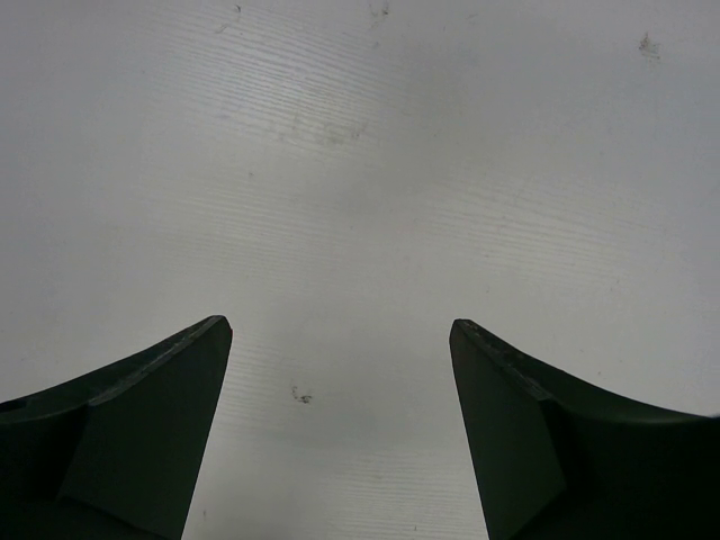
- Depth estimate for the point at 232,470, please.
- That's 32.5 centimetres.
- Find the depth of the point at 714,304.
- 34.8 centimetres.
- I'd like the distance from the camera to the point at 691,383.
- I'd say 35.7 centimetres.
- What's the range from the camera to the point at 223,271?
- The point at 223,271 sits about 30.2 centimetres away.
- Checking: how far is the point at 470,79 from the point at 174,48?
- Best guess: 19.7 centimetres.
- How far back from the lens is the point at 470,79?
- Depth: 30.1 centimetres.
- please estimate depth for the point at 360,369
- Approximately 32.4 centimetres.
